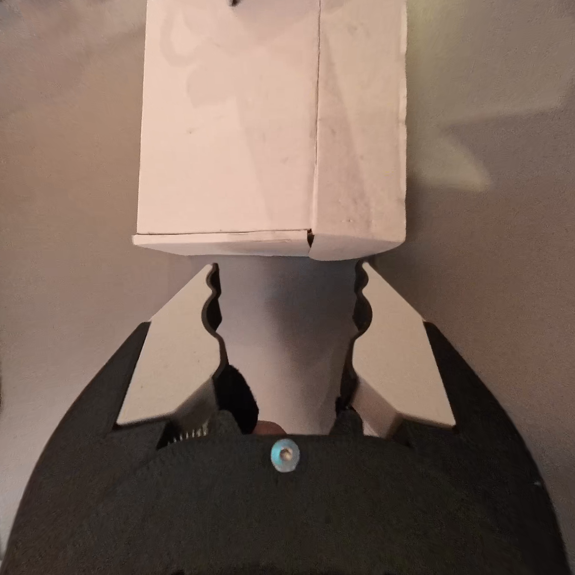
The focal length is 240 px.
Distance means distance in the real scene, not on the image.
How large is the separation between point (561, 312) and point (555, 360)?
2.9 centimetres

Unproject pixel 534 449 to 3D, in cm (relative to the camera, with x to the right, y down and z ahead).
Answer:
(14.8, 9.7, 14.4)

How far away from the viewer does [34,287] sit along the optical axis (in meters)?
0.22

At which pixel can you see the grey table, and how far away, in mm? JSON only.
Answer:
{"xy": [62, 155], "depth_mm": 223}

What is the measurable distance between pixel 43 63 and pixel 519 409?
0.48 meters

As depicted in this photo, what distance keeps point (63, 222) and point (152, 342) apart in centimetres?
22.5

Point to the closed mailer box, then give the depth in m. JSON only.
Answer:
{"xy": [273, 124], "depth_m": 0.130}

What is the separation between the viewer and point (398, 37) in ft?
0.44

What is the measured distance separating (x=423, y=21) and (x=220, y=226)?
0.20m

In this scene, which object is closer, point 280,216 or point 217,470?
point 217,470

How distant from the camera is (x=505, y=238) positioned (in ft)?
0.50

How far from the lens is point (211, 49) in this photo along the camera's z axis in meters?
0.14

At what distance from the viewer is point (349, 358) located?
0.07m

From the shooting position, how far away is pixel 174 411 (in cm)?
6.1

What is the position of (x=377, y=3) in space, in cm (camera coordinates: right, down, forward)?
(4.9, -15.5, 13.2)

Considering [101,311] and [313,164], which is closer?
[313,164]

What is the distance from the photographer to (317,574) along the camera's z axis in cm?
3.6

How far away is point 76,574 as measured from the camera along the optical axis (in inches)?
1.42

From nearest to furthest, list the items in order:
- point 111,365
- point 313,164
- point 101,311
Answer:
point 111,365 → point 313,164 → point 101,311
